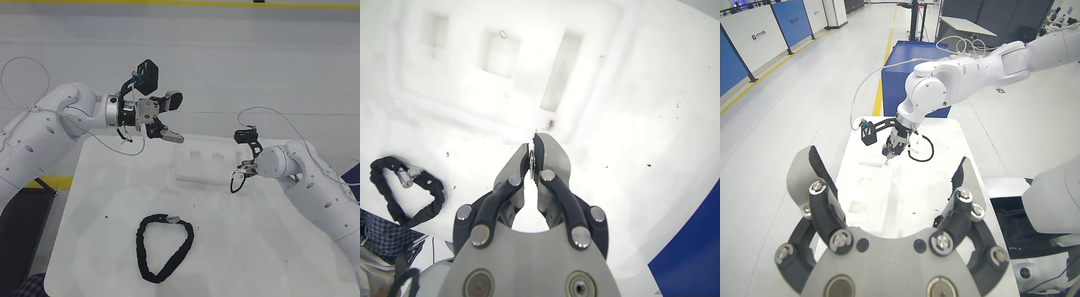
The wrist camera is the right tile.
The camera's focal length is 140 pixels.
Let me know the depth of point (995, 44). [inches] 127.1 inches
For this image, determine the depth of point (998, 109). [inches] 74.7 inches
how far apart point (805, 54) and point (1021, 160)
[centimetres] 467.5 centimetres
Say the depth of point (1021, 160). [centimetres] 135.7 centimetres
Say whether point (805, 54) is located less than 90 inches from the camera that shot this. no
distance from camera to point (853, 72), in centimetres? 247.1 centimetres
